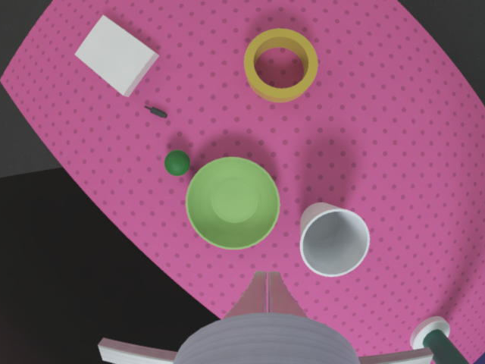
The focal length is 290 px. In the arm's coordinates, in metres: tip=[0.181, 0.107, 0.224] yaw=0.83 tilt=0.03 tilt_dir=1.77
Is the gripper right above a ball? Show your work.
Ball: pixel (176, 162)
Going straight down, the gripper lands at: (264, 195)
Offset right in the picture ≈ -0.127 m
Offset up in the picture ≈ 0.047 m
Picture right, in the arm's axes = (cos(yaw), sin(yaw)) = (cos(0.83), sin(0.83)) = (0.675, 0.738)
Picture up, in the arm's axes = (-sin(yaw), cos(yaw)) = (-0.738, 0.675)
Move = offset right × picture right + offset up × picture up = -0.127 × (0.675, 0.738) + 0.047 × (-0.738, 0.675) = (-0.120, -0.062) m
Goal = tip + move = (0.181, 0.107) + (-0.120, -0.062) = (0.061, 0.045) m
Length of the move = √((-0.120)² + (-0.062)²) = 0.135 m
Lined up (within 0.02 m)? 0.135 ≥ 0.02, so no
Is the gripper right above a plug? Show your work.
Plug: pixel (157, 111)
Going straight down, the gripper lands at: (264, 195)
Offset right in the picture ≈ -0.169 m
Offset up in the picture ≈ 0.123 m
Picture right, in the arm's axes = (cos(yaw), sin(yaw)) = (cos(0.83), sin(0.83)) = (0.675, 0.738)
Picture up, in the arm's axes = (-sin(yaw), cos(yaw)) = (-0.738, 0.675)
Move = offset right × picture right + offset up × picture up = -0.169 × (0.675, 0.738) + 0.123 × (-0.738, 0.675) = (-0.205, -0.042) m
Goal = tip + move = (0.181, 0.107) + (-0.205, -0.042) = (-0.024, 0.065) m
Length of the move = √((-0.205)² + (-0.042)²) = 0.209 m
Lined up (within 0.02 m)? 0.209 ≥ 0.02, so no
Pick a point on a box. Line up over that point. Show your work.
Box: pixel (116, 55)
Going straight down, the gripper lands at: (264, 195)
Offset right in the picture ≈ -0.244 m
Offset up in the picture ≈ 0.218 m
Picture right, in the arm's axes = (cos(yaw), sin(yaw)) = (cos(0.83), sin(0.83)) = (0.675, 0.738)
Picture up, in the arm's axes = (-sin(yaw), cos(yaw)) = (-0.738, 0.675)
Move = offset right × picture right + offset up × picture up = -0.244 × (0.675, 0.738) + 0.218 × (-0.738, 0.675) = (-0.326, -0.033) m
Goal = tip + move = (0.181, 0.107) + (-0.326, -0.033) = (-0.145, 0.074) m
Length of the move = √((-0.326)² + (-0.033)²) = 0.328 m
Already lined up (within 0.02 m)? 0.328 ≥ 0.02, so no
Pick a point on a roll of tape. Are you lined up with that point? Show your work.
Roll of tape: pixel (286, 42)
Going straight down, the gripper lands at: (264, 195)
Offset right in the picture ≈ 0.024 m
Offset up in the picture ≈ 0.228 m
Picture right, in the arm's axes = (cos(yaw), sin(yaw)) = (cos(0.83), sin(0.83)) = (0.675, 0.738)
Picture up, in the arm's axes = (-sin(yaw), cos(yaw)) = (-0.738, 0.675)
Move = offset right × picture right + offset up × picture up = 0.024 × (0.675, 0.738) + 0.228 × (-0.738, 0.675) = (-0.152, 0.172) m
Goal = tip + move = (0.181, 0.107) + (-0.152, 0.172) = (0.029, 0.279) m
Length of the move = √((-0.152)² + 0.172²) = 0.230 m
Lined up (within 0.02 m)? 0.230 ≥ 0.02, so no
